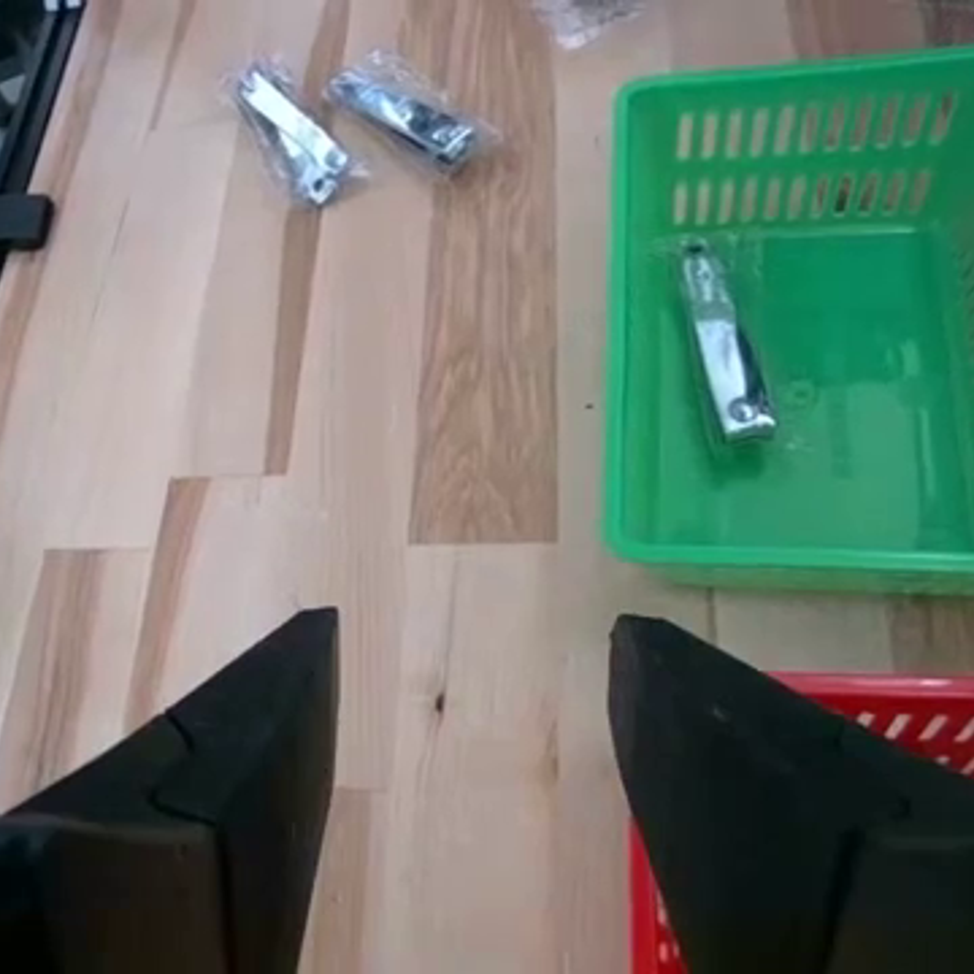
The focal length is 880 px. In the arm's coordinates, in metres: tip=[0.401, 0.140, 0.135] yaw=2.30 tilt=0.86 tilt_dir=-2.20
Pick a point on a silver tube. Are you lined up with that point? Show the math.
Silver tube: at (731, 342)
Where the gripper would land, going straight down: (556, 801)
Error right in the picture ~ 0.064 m
Error up in the picture ~ 0.128 m
Picture right, in the arm's axes = (cos(yaw), sin(yaw)) = (cos(2.30), sin(2.30)) = (-0.666, 0.746)
Picture up, in the arm's axes = (-sin(yaw), cos(yaw)) = (-0.746, -0.666)
Move = error right * picture right + error up * picture up = 0.064 * (-0.666, 0.746) + 0.128 * (-0.746, -0.666) = (-0.138, -0.038) m
New position = tip + move = (0.401, 0.140) + (-0.138, -0.038) = (0.263, 0.102) m
Distance to move = sqrt((-0.138)**2 + (-0.038)**2) = 0.143 m
Lined up (within 0.02 m)? 0.143 >= 0.02, so no
